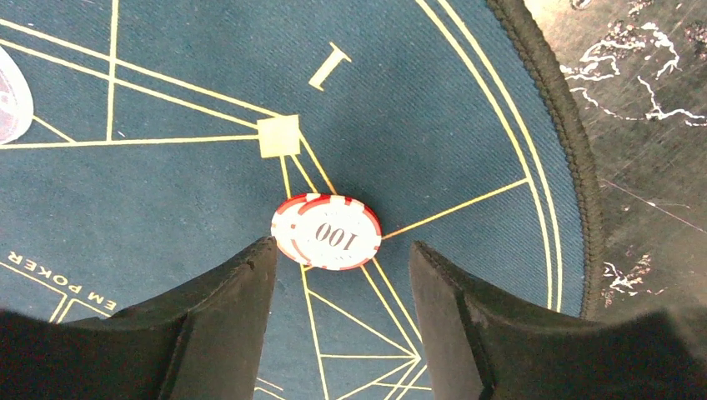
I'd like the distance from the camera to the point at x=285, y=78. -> 12.7 centimetres
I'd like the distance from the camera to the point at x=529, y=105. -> 12.7 centimetres
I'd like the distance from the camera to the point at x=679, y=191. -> 14.7 centimetres
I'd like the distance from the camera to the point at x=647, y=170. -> 14.3 centimetres
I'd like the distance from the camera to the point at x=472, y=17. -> 11.3 centimetres
